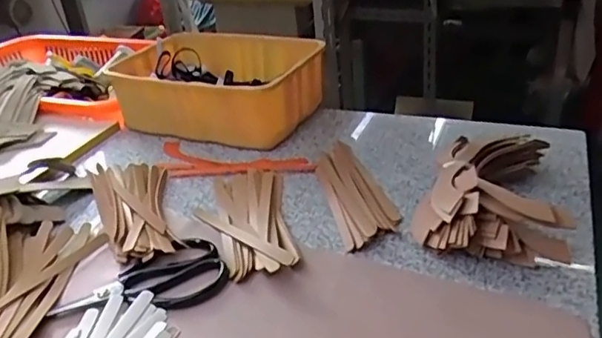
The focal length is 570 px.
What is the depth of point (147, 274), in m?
0.571
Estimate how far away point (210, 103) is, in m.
0.869
